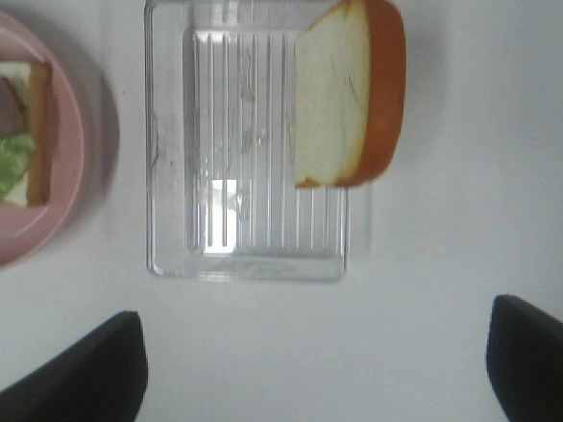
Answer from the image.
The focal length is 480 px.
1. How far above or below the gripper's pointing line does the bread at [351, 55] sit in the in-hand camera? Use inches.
From the hand camera's perspective, the bread at [351, 55] is offset from the gripper centerline by 2.4 inches up.
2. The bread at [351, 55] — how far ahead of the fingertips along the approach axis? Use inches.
Along where the gripper points, the separation between its tips and the bread at [351, 55] is 5.9 inches.
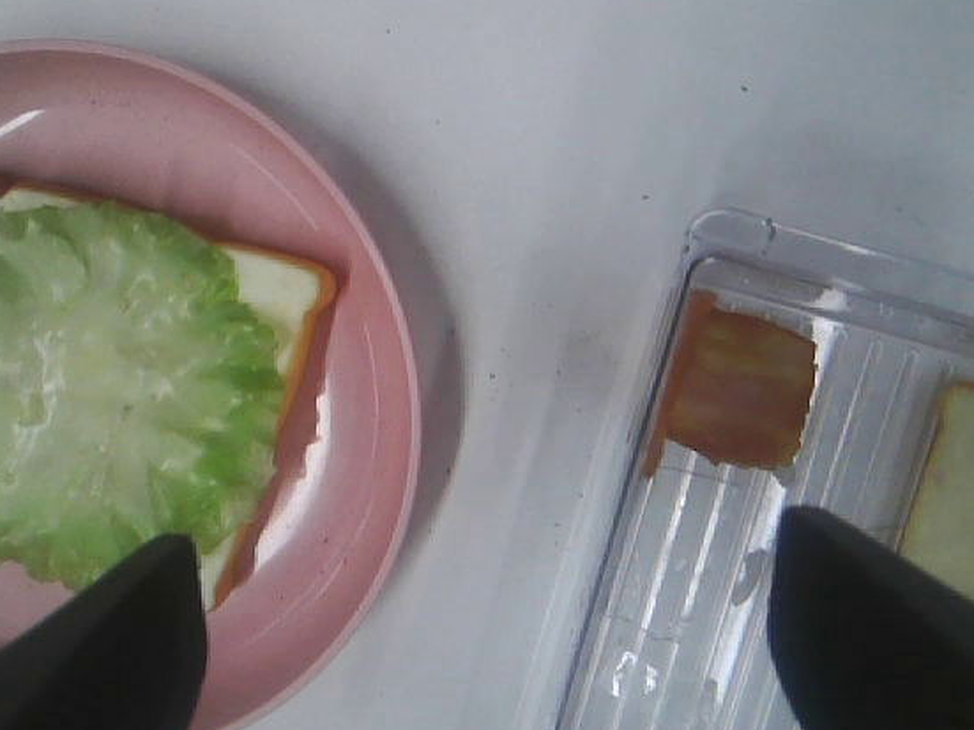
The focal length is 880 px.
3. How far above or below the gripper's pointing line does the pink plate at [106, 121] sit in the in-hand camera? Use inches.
From the hand camera's perspective, the pink plate is offset from the gripper centerline by 1.6 inches up.
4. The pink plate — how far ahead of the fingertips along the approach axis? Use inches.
Along where the gripper points, the separation between its tips and the pink plate is 7.3 inches.
